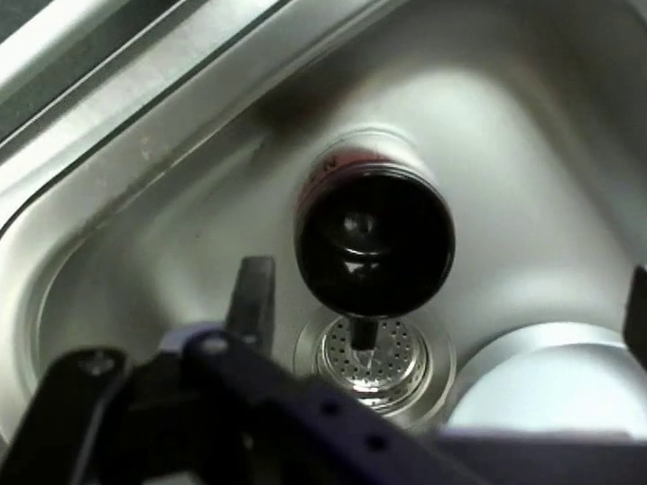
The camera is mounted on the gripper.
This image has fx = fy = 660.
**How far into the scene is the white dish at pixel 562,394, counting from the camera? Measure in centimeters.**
About 48.5cm.

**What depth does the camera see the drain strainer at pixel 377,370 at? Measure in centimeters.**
It's about 48.8cm away.

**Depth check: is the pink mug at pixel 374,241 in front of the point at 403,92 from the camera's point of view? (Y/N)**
Y.

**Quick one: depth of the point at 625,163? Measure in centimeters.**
That's 42.2cm.

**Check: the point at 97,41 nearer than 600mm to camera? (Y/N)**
Y.

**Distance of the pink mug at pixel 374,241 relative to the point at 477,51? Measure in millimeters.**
About 148mm.

